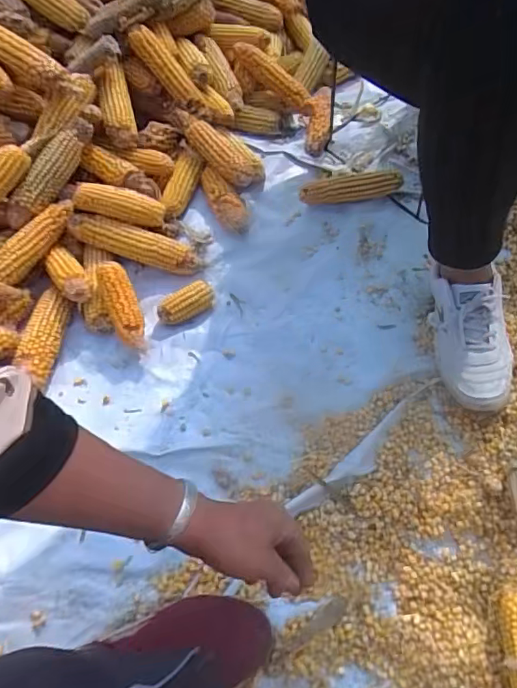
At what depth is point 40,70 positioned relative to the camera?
0.78 meters

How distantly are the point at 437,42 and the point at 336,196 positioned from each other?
47.7 centimetres

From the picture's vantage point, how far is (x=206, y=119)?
91.6 centimetres

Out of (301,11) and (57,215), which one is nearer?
(57,215)

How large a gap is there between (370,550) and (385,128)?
76.8cm

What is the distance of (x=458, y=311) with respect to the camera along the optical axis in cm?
63.8

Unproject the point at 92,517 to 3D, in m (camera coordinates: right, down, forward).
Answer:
(-0.119, 0.128, 0.415)

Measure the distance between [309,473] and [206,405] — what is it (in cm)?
18.2

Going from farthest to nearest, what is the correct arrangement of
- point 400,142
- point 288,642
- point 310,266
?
1. point 400,142
2. point 310,266
3. point 288,642

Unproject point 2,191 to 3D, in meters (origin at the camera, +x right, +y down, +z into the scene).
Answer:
(-0.367, -0.228, 0.797)

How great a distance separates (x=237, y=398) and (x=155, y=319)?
0.18m

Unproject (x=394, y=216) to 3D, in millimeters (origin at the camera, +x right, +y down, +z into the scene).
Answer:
(246, -230, 871)

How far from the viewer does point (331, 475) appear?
2.157ft

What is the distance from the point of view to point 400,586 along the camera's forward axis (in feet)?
2.03

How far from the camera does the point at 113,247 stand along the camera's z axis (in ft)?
2.76

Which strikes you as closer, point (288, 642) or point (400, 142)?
point (288, 642)

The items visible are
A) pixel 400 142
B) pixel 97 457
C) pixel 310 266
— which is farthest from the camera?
pixel 400 142

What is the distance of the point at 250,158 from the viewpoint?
2.931 ft

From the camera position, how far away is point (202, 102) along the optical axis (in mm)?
898

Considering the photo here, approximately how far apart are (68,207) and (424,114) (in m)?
0.57

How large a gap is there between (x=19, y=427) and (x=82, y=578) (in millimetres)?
417

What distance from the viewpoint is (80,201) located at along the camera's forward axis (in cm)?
82.5
